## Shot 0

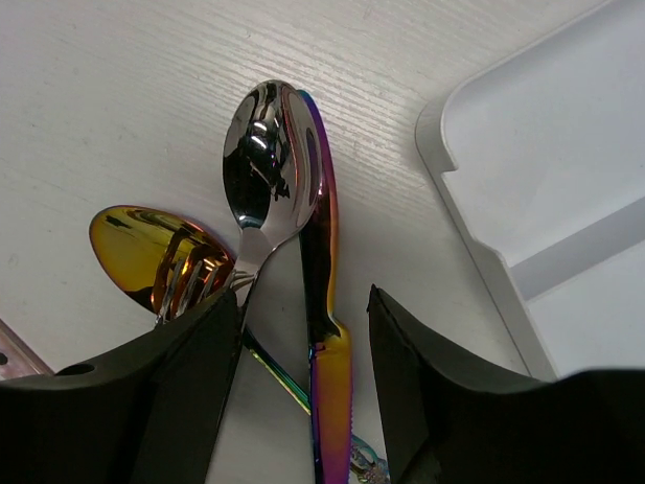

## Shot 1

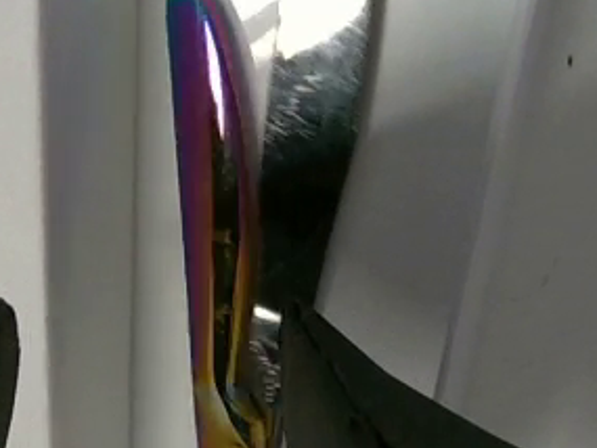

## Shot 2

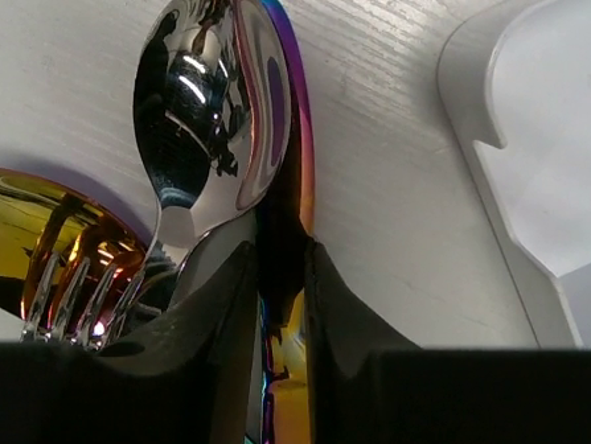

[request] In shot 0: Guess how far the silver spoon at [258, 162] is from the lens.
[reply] I'd estimate 14 cm.
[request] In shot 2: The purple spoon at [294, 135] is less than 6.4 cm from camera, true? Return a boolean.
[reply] False
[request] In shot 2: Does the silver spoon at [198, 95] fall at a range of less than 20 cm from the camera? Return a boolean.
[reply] True
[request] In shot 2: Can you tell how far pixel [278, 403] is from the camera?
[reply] It's about 14 cm away.
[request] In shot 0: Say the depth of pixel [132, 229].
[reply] That's 15 cm.
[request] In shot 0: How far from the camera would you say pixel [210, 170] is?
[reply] Pixel [210, 170] sits about 17 cm away.
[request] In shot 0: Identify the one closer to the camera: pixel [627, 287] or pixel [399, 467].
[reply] The nearer one is pixel [399, 467].
